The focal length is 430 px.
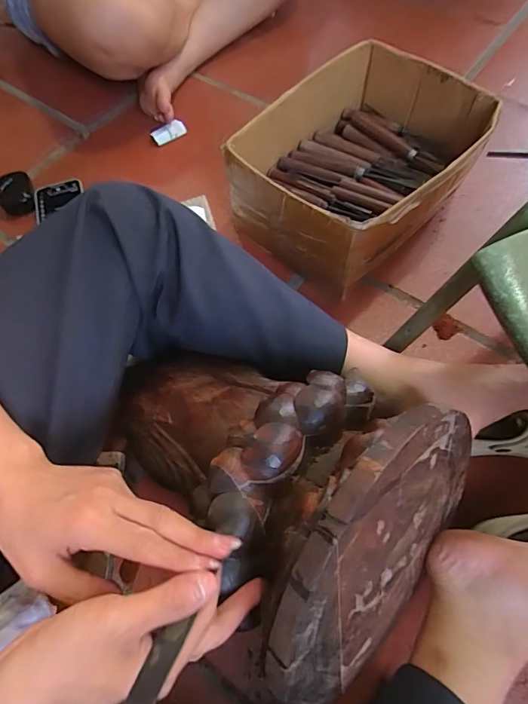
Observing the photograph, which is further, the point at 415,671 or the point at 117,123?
the point at 117,123

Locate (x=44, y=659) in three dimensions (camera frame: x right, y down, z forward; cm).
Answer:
(-11.2, 15.8, 22.0)

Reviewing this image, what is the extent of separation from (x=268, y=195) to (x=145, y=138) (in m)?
0.382

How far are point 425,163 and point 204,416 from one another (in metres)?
0.513

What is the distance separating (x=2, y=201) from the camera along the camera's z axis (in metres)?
0.704

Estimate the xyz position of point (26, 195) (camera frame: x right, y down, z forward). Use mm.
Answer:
(-389, -256, 701)

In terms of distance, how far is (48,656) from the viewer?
0.723 feet

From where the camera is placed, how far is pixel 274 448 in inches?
11.86

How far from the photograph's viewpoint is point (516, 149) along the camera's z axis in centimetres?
72.5

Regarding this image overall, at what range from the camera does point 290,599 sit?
0.241 metres

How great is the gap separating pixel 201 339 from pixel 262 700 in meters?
0.357

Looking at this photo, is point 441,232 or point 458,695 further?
point 441,232

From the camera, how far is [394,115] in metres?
0.678

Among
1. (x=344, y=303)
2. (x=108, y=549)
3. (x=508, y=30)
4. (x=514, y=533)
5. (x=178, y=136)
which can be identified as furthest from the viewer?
(x=508, y=30)

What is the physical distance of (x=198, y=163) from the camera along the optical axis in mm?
768

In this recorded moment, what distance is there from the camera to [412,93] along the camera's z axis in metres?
0.640

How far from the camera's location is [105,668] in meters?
0.225

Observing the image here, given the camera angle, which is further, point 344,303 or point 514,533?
point 344,303

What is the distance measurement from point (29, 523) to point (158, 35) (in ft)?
2.356

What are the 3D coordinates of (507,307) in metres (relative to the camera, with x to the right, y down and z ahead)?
(0.173, -0.032, 0.305)

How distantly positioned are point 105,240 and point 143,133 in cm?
49.1

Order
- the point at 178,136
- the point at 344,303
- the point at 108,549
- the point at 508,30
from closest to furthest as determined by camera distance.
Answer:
the point at 108,549, the point at 344,303, the point at 178,136, the point at 508,30

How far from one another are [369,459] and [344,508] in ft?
0.113
